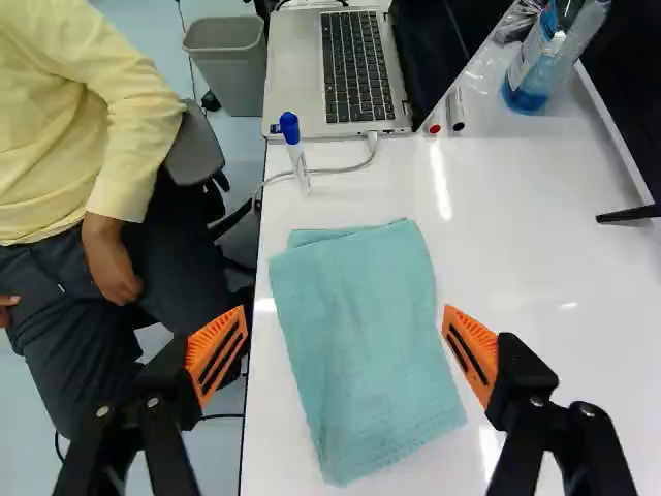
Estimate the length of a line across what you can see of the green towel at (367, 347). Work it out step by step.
Actual span ≈ 23.4 cm
Endpoints: (340, 231), (395, 461)
Span in pixels = √((395 − 340)² + (461 − 231)²) = 236 px
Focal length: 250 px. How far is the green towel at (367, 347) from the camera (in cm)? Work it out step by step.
Depth = focal length × actual span ÷ span in pixels = 250 × 23.4 ÷ 236 = 24.8 cm
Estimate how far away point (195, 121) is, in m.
0.455
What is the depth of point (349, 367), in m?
0.241
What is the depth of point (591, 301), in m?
0.279
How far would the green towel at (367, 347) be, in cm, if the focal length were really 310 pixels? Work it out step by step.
Depth = focal length × actual span ÷ span in pixels = 310 × 23.4 ÷ 236 = 30.7 cm
